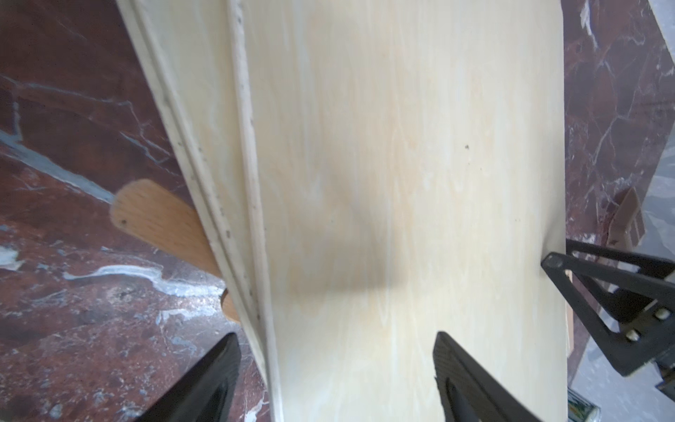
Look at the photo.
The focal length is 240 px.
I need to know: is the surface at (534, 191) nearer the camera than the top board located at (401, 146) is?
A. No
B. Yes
A
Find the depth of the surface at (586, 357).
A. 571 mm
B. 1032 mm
A
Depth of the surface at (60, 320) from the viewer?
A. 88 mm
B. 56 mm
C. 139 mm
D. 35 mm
C
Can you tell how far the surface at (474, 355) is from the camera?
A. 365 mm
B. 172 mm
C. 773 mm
B
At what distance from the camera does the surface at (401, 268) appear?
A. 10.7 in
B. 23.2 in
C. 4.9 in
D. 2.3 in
C
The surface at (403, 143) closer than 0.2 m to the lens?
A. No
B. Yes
B
